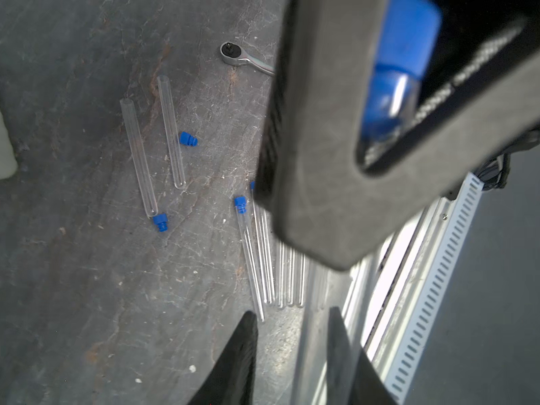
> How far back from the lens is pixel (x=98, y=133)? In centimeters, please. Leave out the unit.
31.6
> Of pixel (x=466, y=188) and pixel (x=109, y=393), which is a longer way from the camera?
pixel (x=466, y=188)
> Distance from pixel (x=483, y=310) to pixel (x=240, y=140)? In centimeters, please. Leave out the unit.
46.8
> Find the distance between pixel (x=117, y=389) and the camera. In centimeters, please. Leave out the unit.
28.3
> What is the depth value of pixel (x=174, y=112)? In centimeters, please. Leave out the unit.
32.8
